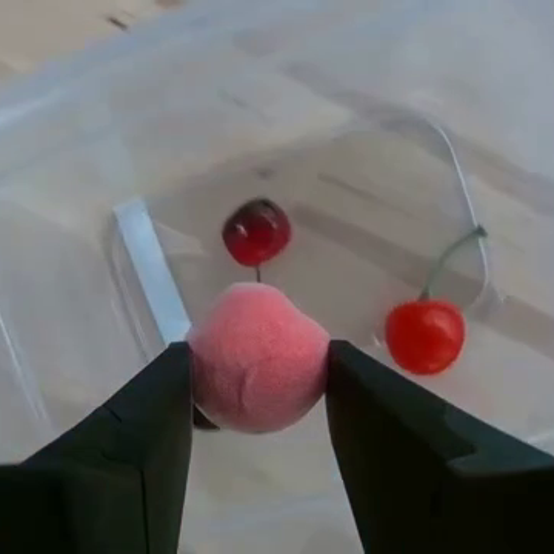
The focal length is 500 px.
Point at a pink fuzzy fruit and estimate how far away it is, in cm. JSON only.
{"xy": [254, 362], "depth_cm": 9.6}
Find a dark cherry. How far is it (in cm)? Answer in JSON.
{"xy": [254, 231], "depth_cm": 17.4}
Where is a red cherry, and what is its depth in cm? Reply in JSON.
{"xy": [423, 334], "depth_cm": 16.2}
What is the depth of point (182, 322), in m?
0.187
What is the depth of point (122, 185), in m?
0.183
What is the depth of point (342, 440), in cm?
9.2
